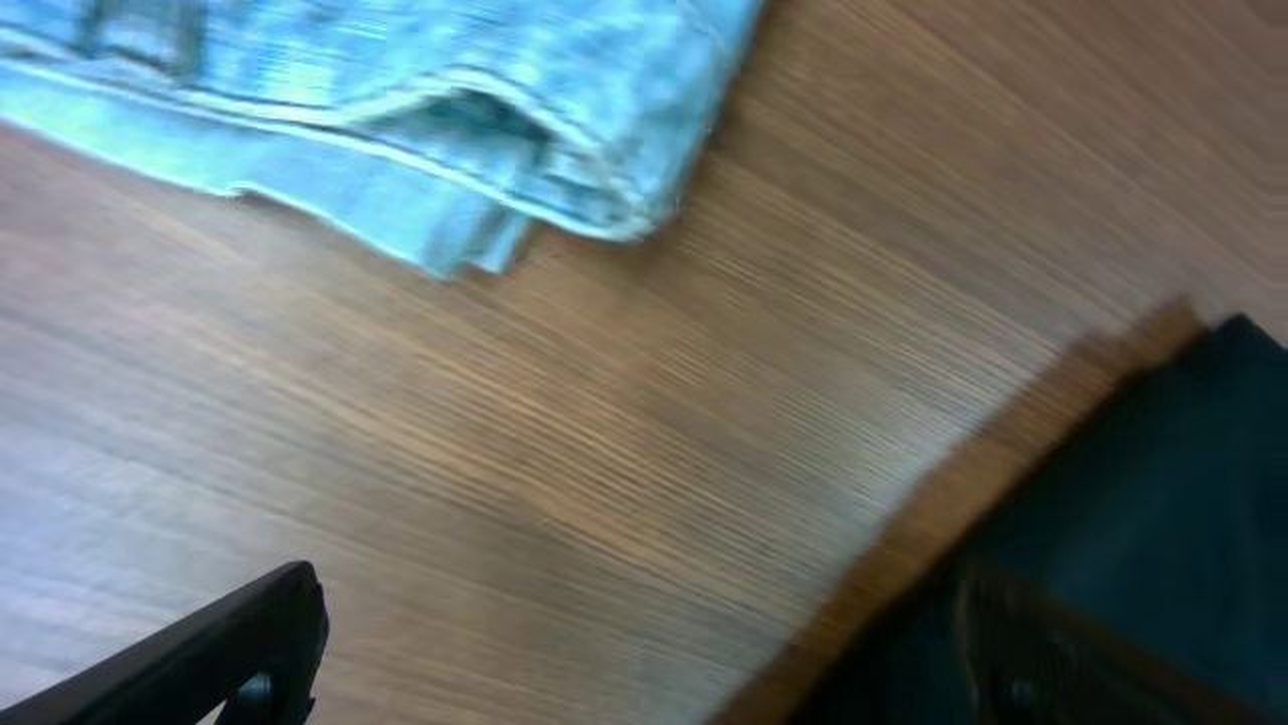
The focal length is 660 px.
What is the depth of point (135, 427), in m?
0.18
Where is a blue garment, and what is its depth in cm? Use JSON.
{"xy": [403, 81], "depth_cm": 13.0}
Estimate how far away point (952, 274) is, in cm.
23.2
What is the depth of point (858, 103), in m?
0.21
